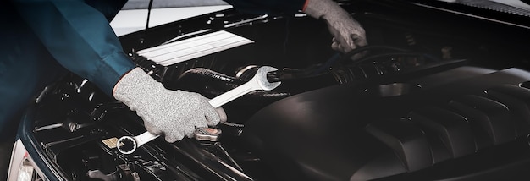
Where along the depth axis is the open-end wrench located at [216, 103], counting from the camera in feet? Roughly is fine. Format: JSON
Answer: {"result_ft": 4}
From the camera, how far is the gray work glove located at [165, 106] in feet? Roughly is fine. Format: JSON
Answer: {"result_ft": 4}
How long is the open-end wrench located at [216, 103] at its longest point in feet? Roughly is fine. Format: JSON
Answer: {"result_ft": 1}
